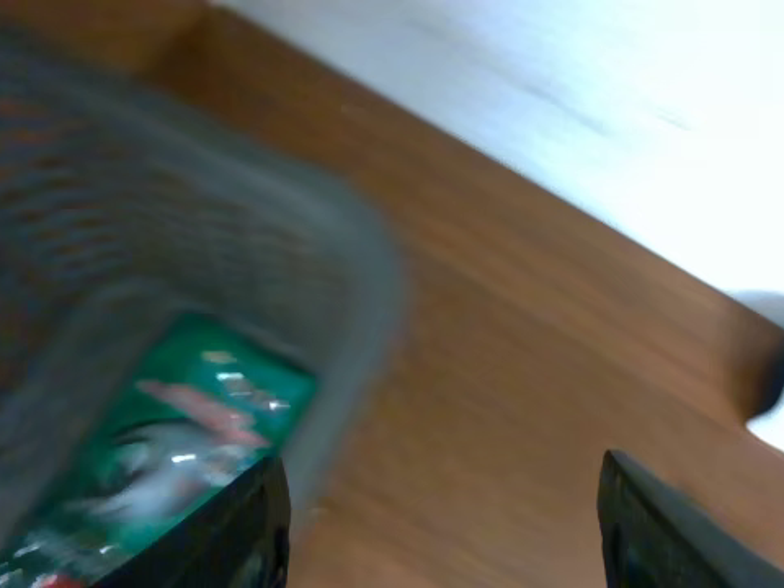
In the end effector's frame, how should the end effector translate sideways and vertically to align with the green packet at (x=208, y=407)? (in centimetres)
19.9 cm left, 20.5 cm down
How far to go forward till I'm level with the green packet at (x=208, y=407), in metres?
0.283 m
